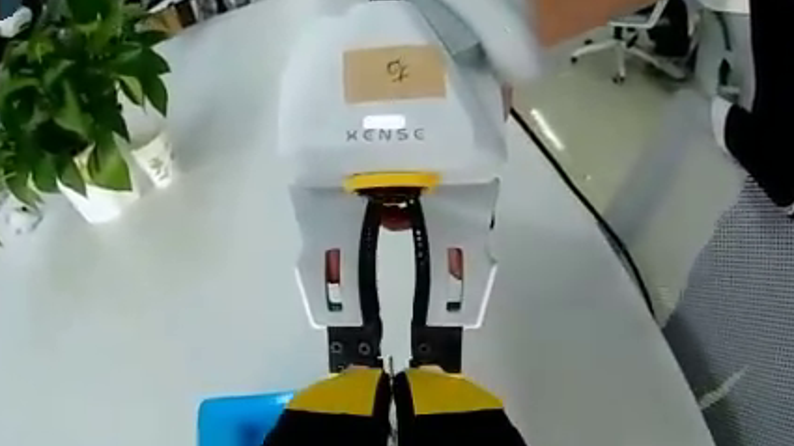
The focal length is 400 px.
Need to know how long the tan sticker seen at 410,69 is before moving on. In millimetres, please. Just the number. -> 26
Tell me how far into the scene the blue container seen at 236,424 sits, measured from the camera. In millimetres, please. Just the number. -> 252
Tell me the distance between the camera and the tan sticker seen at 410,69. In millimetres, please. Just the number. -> 98
